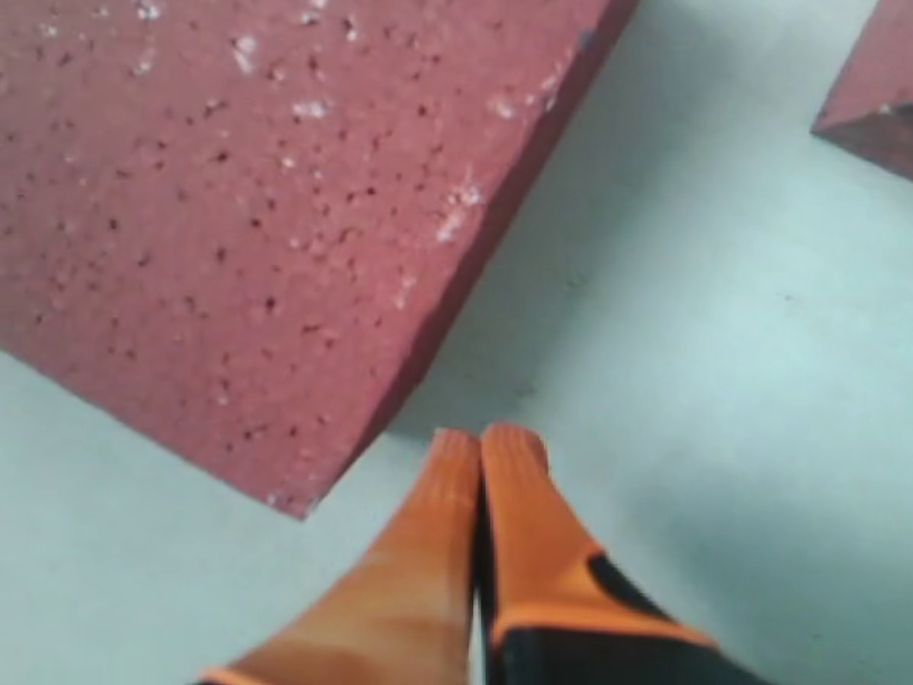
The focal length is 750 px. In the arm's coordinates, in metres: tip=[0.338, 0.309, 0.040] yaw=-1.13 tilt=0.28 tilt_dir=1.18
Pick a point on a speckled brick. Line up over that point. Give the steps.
Speckled brick: pixel (273, 155)
Going straight down, the gripper lands at: (523, 393)
Offset right in the picture ~ -0.035 m
Offset up in the picture ~ 0.051 m
Picture right, in the arm's axes = (cos(yaw), sin(yaw)) = (cos(-1.13), sin(-1.13)) = (0.427, -0.904)
Picture up, in the arm's axes = (-sin(yaw), cos(yaw)) = (0.904, 0.427)
Move = offset right * picture right + offset up * picture up = -0.035 * (0.427, -0.904) + 0.051 * (0.904, 0.427) = (0.031, 0.053) m
New position = tip + move = (0.338, 0.309) + (0.031, 0.053) = (0.369, 0.362) m
Distance to move = sqrt(0.031**2 + 0.053**2) = 0.061 m
Lined up before the move (within 0.02 m)? 0.061 >= 0.02, so no
